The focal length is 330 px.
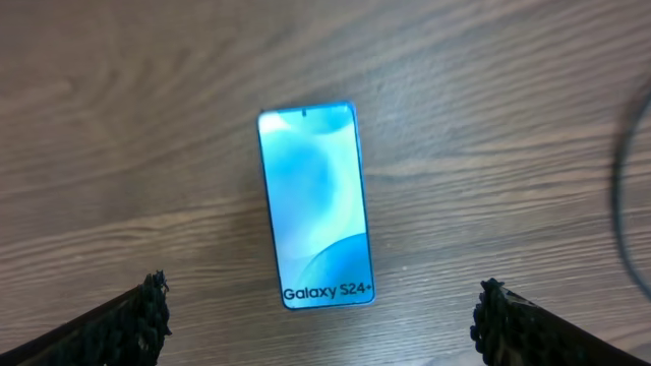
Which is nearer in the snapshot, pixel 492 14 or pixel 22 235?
pixel 492 14

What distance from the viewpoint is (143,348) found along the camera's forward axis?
8.6cm

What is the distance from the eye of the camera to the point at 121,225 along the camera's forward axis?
0.904 feet

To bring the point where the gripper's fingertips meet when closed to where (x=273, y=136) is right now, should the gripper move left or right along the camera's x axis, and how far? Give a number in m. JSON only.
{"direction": "left", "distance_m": 0.040}

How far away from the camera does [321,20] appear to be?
0.250 meters

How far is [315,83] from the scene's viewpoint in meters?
0.255

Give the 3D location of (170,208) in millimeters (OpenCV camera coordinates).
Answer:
(-129, 21, 272)

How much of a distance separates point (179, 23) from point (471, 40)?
8.82 inches

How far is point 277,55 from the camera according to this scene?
0.255m

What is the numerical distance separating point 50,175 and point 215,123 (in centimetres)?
15.0

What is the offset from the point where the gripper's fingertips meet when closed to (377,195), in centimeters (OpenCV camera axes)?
(4.1, -2.4, 16.5)

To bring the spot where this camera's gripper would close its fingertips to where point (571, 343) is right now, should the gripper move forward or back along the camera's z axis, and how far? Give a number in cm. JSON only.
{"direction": "back", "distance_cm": 3.2}

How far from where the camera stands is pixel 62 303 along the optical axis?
287mm

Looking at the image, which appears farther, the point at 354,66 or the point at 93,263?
the point at 93,263

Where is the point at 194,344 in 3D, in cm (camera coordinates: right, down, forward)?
(-11.4, 13.9, 28.3)

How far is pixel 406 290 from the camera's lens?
0.267 metres

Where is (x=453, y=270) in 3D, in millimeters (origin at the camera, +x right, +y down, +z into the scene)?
(101, 70, 263)

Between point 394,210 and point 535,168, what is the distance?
0.368 feet

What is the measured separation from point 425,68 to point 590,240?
185 mm

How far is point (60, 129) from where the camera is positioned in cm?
27.1

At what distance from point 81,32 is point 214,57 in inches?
4.34

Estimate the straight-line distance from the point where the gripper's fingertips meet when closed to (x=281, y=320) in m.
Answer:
0.202

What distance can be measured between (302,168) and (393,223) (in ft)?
0.274

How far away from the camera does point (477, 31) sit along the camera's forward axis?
0.802 feet

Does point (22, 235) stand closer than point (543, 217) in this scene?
No
